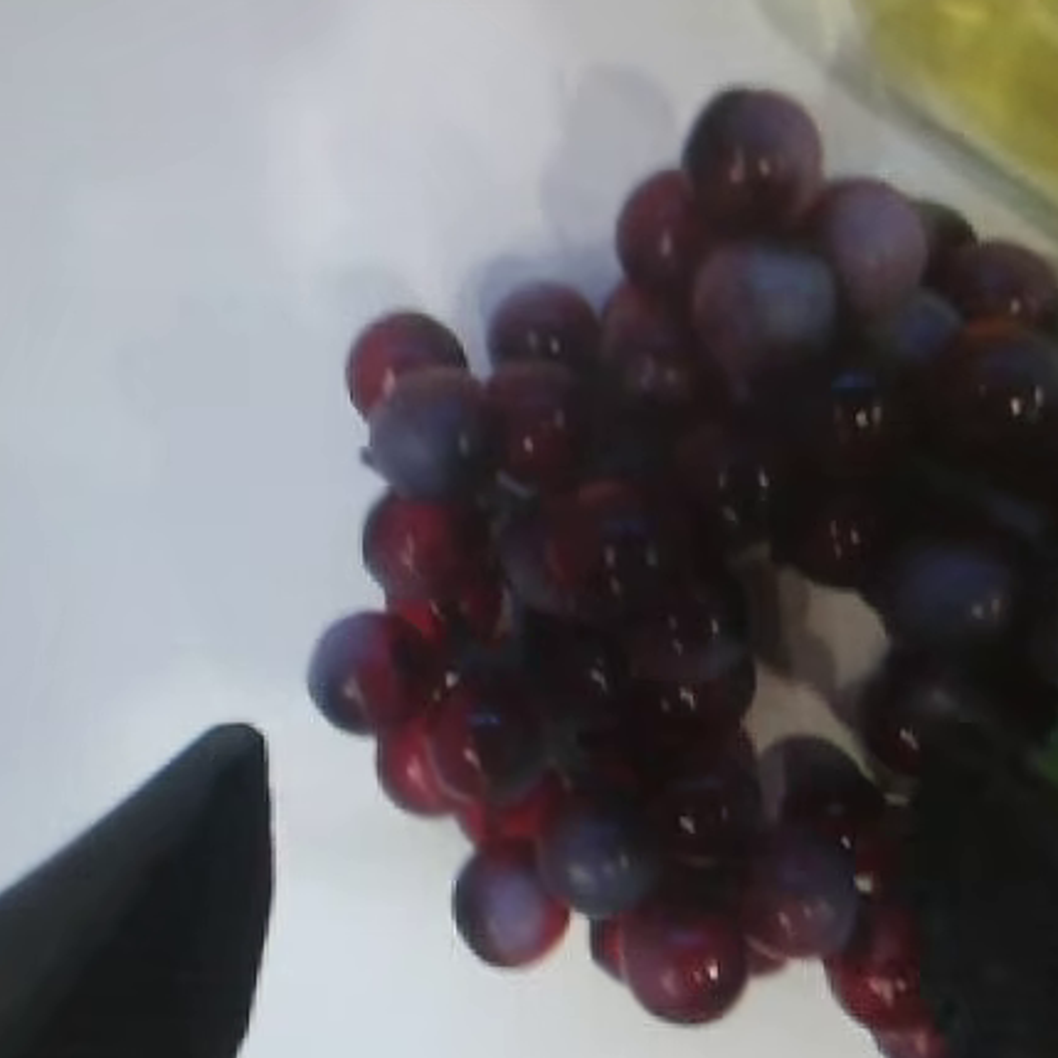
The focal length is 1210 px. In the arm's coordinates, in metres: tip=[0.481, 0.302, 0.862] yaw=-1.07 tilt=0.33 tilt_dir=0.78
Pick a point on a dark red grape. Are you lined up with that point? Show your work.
Dark red grape: at (713, 622)
Spot straight below the gripper: (618, 687)
Error right in the image ~ 0.013 m
Error up in the image ~ 0.011 m
Image right, in the arm's axes = (cos(yaw), sin(yaw)) = (cos(-1.07), sin(-1.07)) = (0.480, -0.877)
Image up, in the arm's axes = (-sin(yaw), cos(yaw)) = (0.877, 0.480)
Move = error right * image right + error up * image up = 0.013 * (0.480, -0.877) + 0.011 * (0.877, 0.480) = (0.016, -0.006) m
Target = tip + move = (0.481, 0.302) + (0.016, -0.006) = (0.497, 0.296) m
Length of the move = sqrt(0.016**2 + (-0.006)**2) = 0.017 m
Lined up (within 0.02 m)? 0.017 < 0.02, so yes
